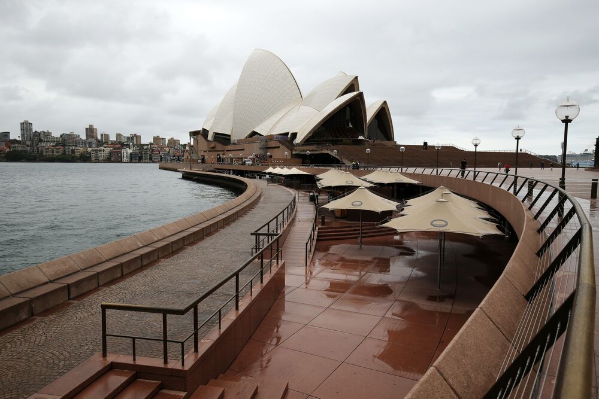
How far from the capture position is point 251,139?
74.4m

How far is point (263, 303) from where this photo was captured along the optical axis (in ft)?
22.7

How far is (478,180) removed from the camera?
16422 mm

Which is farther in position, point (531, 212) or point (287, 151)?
point (287, 151)

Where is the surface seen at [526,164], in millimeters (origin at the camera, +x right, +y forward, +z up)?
(28617, 48844, 4449)

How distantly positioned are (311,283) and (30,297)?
5423 millimetres

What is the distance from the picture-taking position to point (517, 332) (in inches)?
134

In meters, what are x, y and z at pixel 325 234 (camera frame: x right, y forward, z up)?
(0.99, 14.78, -1.35)

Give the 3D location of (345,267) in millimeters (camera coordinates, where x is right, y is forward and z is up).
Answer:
(1262, 10688, -1881)

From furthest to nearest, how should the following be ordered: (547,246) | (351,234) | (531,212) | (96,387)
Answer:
(351,234) → (531,212) → (547,246) → (96,387)

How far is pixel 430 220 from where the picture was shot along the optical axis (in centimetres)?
895

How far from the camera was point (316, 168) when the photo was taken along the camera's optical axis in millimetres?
37188

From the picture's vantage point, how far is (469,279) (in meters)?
10.2

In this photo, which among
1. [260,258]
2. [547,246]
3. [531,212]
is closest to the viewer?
[547,246]

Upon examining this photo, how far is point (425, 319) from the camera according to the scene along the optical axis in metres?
7.23

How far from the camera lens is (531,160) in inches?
2008

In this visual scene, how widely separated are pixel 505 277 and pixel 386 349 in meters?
2.47

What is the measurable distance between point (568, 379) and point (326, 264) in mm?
10065

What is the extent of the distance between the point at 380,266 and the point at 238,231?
503 cm

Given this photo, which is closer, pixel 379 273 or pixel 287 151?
pixel 379 273

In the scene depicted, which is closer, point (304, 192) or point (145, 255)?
point (145, 255)

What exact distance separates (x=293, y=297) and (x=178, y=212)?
78.0ft

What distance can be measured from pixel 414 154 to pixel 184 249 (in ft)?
162
